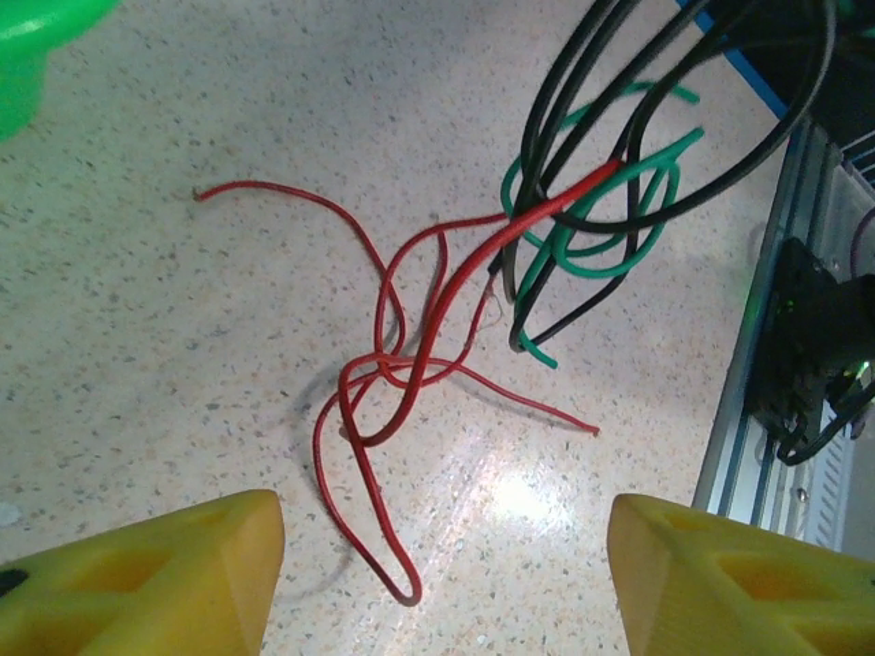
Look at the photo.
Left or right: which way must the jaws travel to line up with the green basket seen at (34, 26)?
left
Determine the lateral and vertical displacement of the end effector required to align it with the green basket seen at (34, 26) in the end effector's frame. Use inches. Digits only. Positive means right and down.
[-4.1, -3.1]
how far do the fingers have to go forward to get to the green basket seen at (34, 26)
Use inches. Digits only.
3.4
